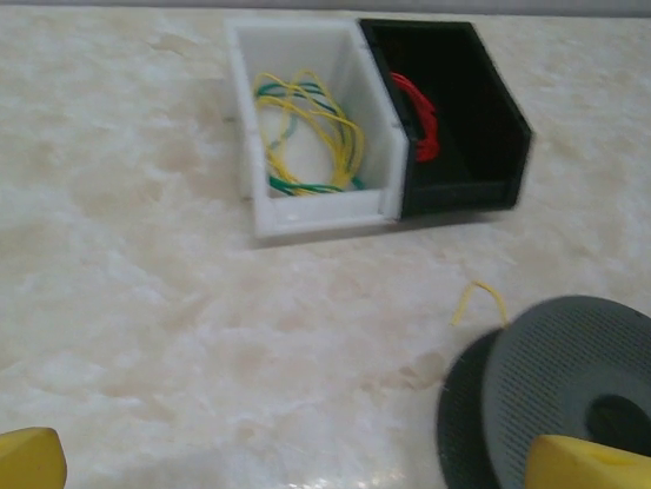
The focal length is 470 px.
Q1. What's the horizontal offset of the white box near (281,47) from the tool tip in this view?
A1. left by 1.2 cm

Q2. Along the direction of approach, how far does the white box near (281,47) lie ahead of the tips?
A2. roughly 38.8 cm

